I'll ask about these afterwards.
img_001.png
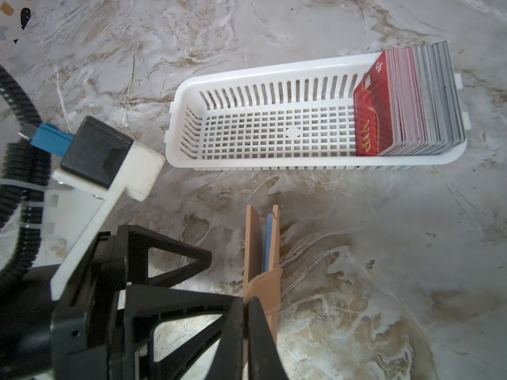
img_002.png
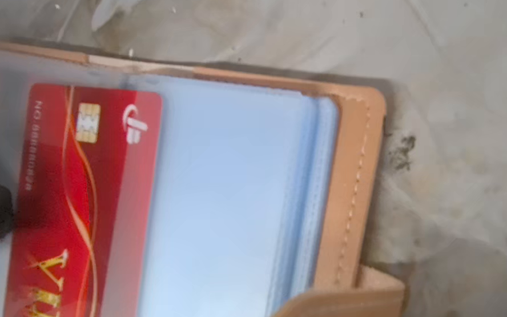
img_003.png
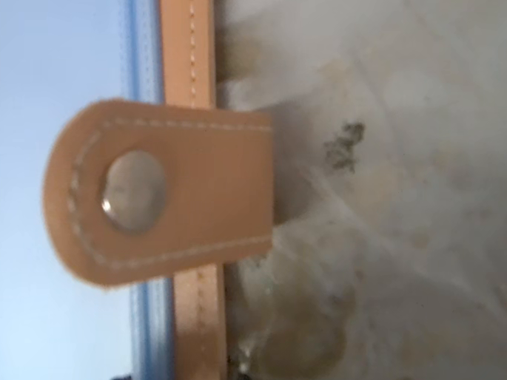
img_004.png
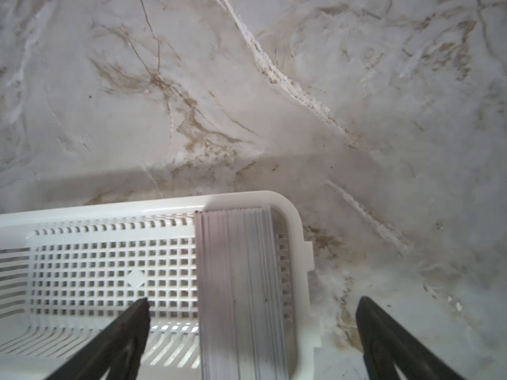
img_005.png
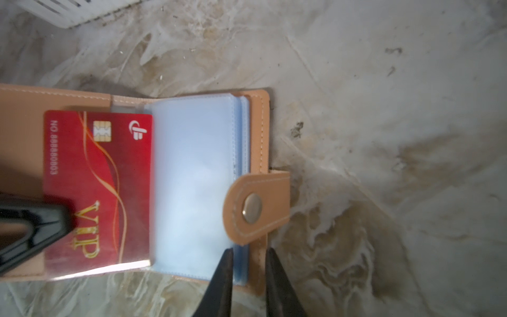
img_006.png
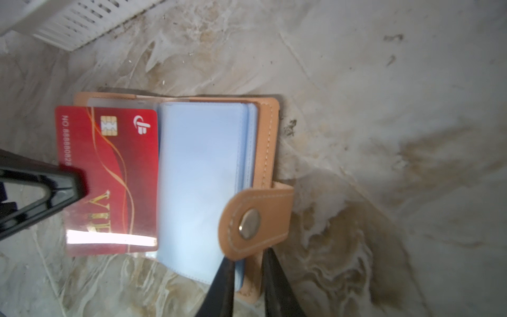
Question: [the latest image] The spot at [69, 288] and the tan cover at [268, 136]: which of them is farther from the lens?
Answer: the spot at [69, 288]

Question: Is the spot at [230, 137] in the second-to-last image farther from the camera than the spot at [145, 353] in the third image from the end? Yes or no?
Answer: no

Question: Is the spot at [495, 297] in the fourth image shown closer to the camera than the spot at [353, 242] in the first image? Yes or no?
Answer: yes

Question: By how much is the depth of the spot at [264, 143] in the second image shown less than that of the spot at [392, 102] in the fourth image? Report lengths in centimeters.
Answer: 5.7 cm

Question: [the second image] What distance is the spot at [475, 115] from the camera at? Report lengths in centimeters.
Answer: approximately 8.4 cm

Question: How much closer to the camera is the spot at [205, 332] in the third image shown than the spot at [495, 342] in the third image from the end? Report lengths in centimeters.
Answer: 2.9 cm

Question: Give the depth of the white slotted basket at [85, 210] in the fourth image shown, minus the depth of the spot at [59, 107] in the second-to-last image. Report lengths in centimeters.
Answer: 4.6 cm

